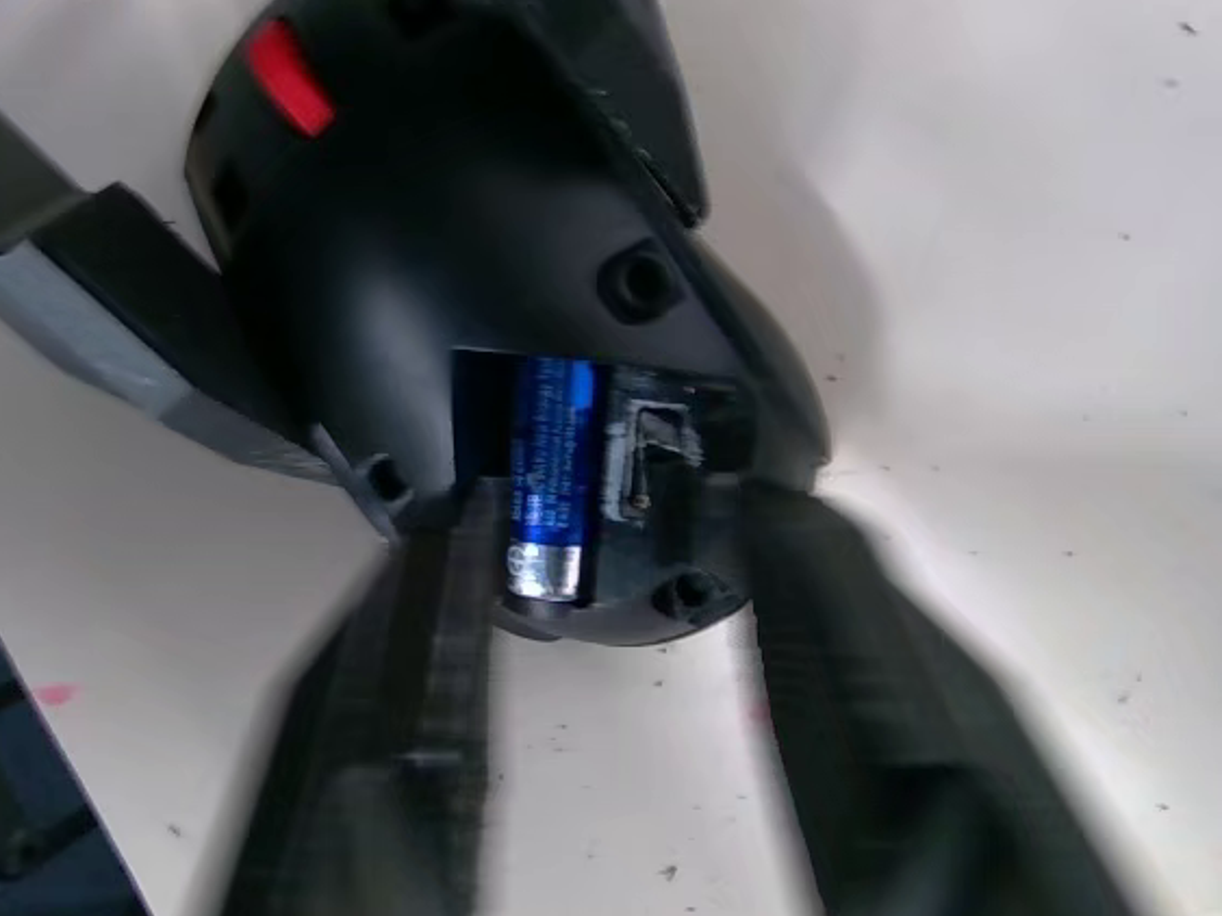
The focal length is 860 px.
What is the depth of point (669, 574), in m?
0.109
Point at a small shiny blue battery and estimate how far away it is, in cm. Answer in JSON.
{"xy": [554, 402], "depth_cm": 10.6}
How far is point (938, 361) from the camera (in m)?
0.114
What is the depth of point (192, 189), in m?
0.125
